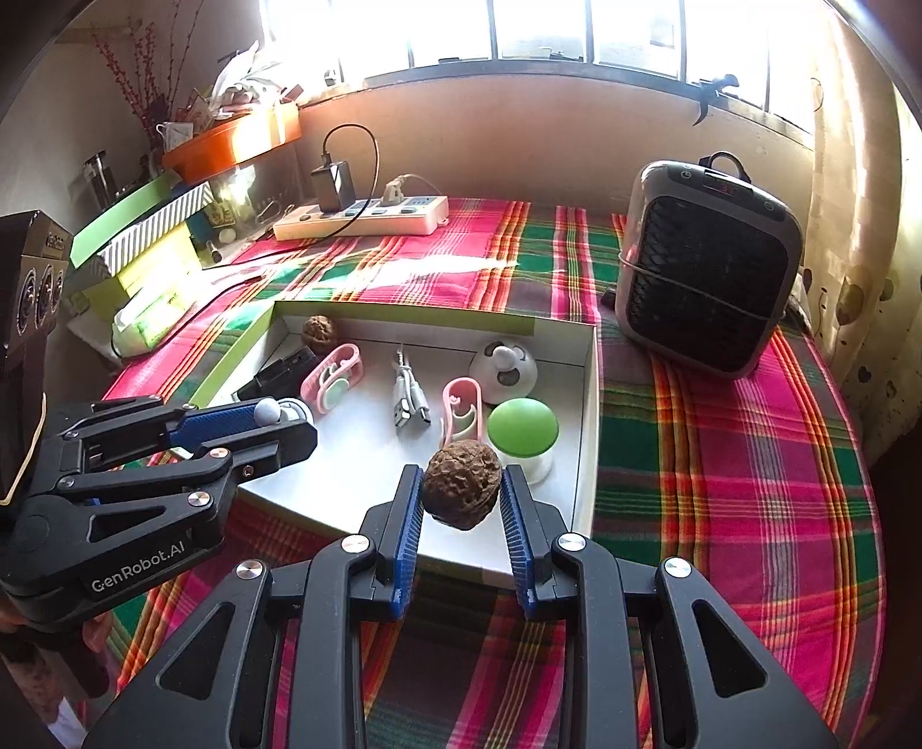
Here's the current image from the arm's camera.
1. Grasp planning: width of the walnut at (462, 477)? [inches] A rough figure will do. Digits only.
1
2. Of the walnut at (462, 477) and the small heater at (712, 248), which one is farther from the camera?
small heater
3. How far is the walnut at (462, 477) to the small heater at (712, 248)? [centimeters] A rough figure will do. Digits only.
18
